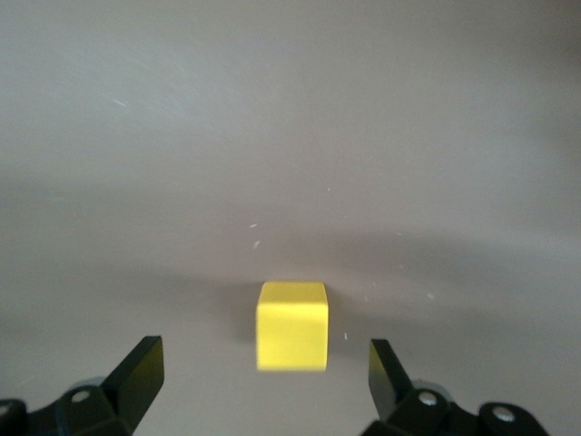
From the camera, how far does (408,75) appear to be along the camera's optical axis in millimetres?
258

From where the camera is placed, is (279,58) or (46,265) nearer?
(279,58)

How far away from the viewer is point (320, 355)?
23.5cm

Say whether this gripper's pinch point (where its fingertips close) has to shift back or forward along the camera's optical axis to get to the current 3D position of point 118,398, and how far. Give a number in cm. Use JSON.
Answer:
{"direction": "back", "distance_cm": 5.1}

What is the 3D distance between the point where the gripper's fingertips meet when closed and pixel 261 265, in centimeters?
12.4

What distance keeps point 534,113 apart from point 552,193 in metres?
0.06

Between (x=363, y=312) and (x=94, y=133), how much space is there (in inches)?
10.18

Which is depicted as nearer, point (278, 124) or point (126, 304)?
point (278, 124)

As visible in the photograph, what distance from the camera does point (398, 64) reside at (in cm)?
25.7

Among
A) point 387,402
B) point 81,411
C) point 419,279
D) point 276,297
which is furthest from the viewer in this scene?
point 419,279

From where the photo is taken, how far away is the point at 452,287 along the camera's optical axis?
281 mm

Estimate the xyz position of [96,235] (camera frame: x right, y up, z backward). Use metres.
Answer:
(-0.162, -0.013, -0.288)

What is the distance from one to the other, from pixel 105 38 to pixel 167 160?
0.331 feet

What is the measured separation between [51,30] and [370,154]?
260mm

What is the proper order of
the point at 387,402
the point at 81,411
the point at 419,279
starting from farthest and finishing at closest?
the point at 419,279
the point at 387,402
the point at 81,411

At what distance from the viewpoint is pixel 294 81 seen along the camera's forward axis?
0.26m

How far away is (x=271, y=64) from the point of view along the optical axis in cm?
26.1

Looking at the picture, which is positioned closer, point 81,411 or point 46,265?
point 81,411

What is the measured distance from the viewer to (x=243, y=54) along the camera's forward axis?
10.26 inches

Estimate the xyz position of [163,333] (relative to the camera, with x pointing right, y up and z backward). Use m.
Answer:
(-0.110, -0.098, -0.299)

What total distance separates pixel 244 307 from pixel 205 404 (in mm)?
99

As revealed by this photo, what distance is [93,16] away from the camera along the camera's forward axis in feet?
0.86

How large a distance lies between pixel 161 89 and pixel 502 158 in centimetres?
26.5

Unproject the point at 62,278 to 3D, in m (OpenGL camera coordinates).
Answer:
(-0.195, -0.050, -0.295)

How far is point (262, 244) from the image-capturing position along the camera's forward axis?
28.3cm

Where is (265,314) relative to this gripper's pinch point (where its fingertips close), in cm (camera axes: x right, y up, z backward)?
(-0.7, -0.4, -7.0)

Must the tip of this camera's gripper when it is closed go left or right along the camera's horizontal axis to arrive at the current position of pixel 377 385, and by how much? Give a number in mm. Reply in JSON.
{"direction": "right", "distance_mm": 43}
